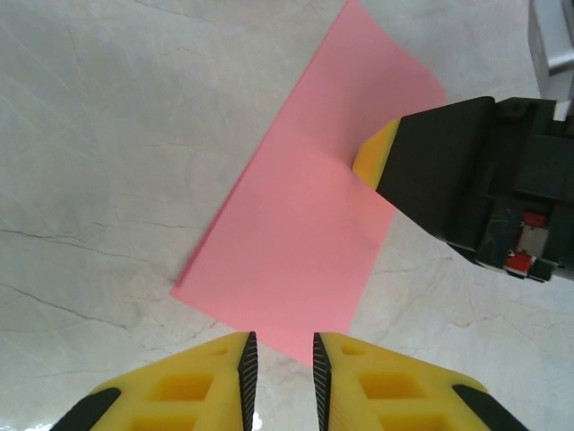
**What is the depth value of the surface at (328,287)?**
19.0 centimeters

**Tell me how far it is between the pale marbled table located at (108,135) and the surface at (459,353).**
26.2 centimeters

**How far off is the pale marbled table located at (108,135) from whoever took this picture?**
13.4 centimeters

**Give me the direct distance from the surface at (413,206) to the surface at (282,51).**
10.0 centimeters

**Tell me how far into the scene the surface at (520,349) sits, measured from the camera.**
29.8 centimeters

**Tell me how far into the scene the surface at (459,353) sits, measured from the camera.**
25.2 centimeters

